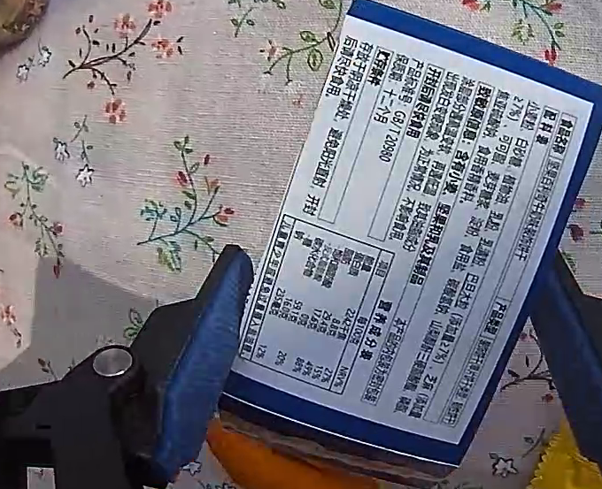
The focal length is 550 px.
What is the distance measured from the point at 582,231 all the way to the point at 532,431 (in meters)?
0.073

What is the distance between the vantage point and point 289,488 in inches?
6.43

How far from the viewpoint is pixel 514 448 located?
17.4 centimetres

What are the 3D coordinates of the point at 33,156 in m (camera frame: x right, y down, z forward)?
(-0.120, -0.032, 0.220)

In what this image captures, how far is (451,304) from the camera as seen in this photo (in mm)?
103

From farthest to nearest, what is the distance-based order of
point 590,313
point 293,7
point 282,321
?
point 293,7 > point 282,321 > point 590,313

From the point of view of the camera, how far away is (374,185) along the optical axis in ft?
0.335

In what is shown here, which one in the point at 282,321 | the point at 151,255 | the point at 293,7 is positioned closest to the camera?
the point at 282,321

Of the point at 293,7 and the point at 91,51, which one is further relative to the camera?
the point at 91,51

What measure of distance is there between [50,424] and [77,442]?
0.035 ft

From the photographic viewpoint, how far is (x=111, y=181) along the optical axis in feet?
0.684

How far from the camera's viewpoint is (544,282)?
9.8 centimetres

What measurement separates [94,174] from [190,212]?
0.156ft

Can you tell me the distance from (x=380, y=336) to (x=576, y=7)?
0.135 metres

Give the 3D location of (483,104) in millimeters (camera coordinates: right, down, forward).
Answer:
(34, -26, 96)

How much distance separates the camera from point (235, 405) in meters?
0.117

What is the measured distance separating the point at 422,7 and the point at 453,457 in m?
0.143

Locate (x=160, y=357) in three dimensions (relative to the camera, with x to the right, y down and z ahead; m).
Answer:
(-0.023, 0.019, 0.087)

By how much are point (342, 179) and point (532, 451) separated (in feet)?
0.435

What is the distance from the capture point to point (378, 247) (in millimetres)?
104

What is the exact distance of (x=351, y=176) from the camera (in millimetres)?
103

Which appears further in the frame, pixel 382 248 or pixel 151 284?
pixel 151 284

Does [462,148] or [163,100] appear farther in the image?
[163,100]
